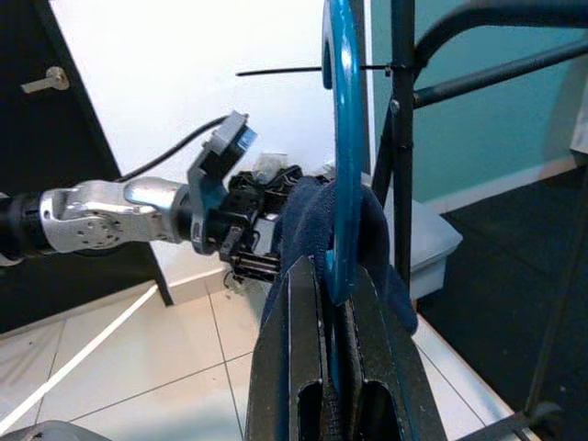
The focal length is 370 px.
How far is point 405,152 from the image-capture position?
33.2 cm

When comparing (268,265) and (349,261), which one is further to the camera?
(268,265)

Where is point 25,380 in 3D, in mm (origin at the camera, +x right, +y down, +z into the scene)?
(-780, 483, 1092)

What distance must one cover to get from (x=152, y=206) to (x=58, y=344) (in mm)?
1153

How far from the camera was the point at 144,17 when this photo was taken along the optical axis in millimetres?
905

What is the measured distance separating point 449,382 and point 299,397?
3.399ft

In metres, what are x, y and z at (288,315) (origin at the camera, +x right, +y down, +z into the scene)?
(-0.001, 0.021, 0.077)

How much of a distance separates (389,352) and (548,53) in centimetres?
39.3

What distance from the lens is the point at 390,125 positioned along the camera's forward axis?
0.325m

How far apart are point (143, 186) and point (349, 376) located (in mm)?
300

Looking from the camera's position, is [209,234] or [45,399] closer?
[209,234]

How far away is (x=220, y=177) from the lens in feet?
1.009

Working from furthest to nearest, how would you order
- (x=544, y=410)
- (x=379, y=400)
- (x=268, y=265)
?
(x=544, y=410) > (x=268, y=265) > (x=379, y=400)

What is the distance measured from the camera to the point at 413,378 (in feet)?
0.217

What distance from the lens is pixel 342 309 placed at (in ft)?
0.259

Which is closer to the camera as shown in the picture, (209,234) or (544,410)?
(209,234)

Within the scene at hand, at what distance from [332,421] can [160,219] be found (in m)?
0.284

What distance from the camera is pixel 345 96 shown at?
0.064 m

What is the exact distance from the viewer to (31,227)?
32.2cm

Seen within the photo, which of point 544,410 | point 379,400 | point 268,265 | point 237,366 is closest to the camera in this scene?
point 379,400

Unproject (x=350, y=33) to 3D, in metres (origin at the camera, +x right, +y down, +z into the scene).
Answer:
(0.010, -0.033, 0.067)

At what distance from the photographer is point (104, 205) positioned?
0.322 meters

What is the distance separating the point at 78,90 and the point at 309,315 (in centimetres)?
109.8
